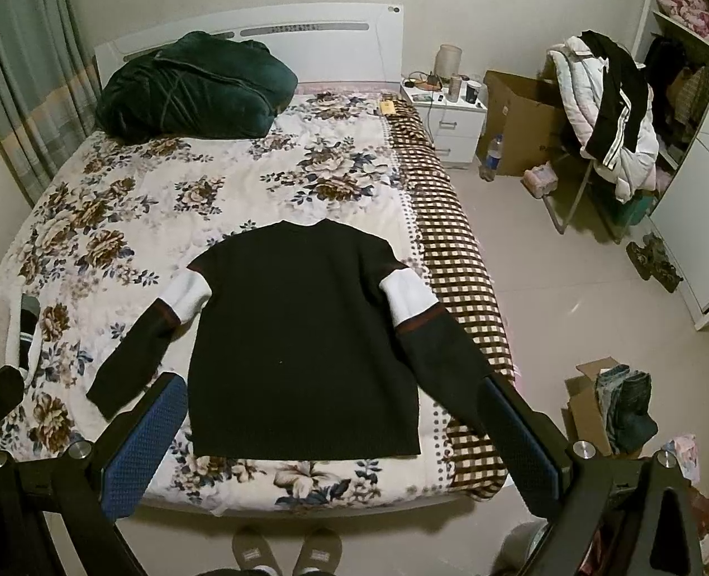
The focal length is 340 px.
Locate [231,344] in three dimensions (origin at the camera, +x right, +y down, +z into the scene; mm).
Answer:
(-322, 151, 857)

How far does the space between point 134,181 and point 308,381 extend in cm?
116.6

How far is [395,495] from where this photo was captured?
2.300 feet

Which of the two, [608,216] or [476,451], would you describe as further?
[608,216]

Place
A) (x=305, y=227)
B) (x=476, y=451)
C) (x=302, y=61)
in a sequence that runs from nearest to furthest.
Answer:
1. (x=476, y=451)
2. (x=305, y=227)
3. (x=302, y=61)

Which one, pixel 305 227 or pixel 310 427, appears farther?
pixel 305 227

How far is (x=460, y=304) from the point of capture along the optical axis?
3.152 feet

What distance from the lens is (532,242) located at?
1998 millimetres

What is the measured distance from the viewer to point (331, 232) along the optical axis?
1.096 metres

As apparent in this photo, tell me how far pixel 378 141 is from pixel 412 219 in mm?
518

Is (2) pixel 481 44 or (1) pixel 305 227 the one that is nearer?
(1) pixel 305 227

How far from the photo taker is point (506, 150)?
2.128m

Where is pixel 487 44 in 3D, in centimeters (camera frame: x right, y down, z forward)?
(92.3, -160.0, 175.6)

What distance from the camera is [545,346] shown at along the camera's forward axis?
5.182ft

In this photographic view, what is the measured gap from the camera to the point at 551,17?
150.9 centimetres

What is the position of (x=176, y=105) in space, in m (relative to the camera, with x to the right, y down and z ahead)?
(-0.848, -0.872, 1.328)

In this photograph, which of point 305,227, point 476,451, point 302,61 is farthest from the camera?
point 302,61

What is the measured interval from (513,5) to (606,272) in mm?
1883

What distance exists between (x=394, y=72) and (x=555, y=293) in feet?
5.441

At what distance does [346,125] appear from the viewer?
1.514 m

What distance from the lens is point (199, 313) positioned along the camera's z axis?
0.918 m

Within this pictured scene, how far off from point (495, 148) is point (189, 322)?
2.187 meters

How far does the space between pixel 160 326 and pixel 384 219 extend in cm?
77.8
